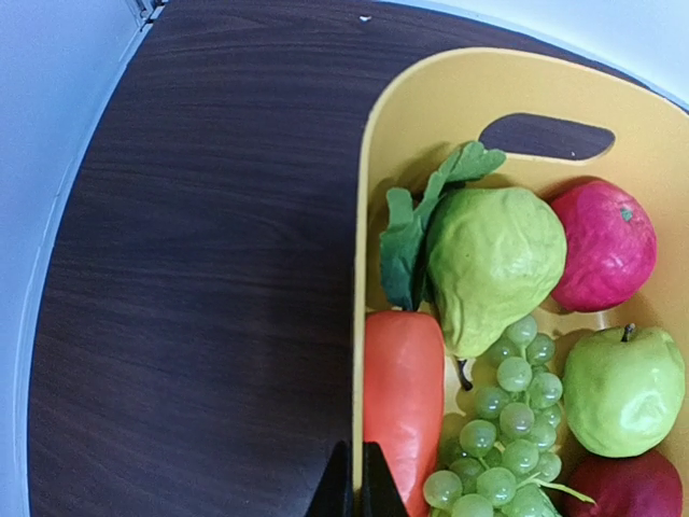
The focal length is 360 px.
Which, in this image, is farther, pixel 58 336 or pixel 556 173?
pixel 58 336

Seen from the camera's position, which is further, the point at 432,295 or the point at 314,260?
the point at 314,260

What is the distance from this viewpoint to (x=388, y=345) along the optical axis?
149mm

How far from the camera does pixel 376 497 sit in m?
0.07

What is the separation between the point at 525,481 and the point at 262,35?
356mm

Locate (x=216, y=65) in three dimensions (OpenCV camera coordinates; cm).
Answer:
(-10.9, -16.4, 24.5)

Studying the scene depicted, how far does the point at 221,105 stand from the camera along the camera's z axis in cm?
23.6

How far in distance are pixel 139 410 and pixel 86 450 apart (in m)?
0.06

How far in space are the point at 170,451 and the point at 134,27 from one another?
1.289ft

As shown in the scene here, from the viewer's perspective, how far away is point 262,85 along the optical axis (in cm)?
24.1

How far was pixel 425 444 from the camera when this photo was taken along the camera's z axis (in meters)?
0.14

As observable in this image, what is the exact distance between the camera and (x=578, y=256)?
15.9 cm

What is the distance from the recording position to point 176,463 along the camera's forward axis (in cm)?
18.2

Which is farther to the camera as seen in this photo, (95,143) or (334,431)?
(95,143)

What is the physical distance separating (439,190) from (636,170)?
11.8 cm

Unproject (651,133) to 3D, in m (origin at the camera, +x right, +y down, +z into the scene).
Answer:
(0.144, -0.066, 0.125)

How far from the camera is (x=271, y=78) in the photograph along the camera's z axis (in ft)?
0.80

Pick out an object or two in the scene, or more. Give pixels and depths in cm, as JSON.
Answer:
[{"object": "green apple", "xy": [624, 390], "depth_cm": 13.5}, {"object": "orange carrot", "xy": [404, 393], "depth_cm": 14.4}, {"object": "pear", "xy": [496, 264], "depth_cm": 14.5}, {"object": "red apple", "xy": [603, 245], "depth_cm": 15.0}]
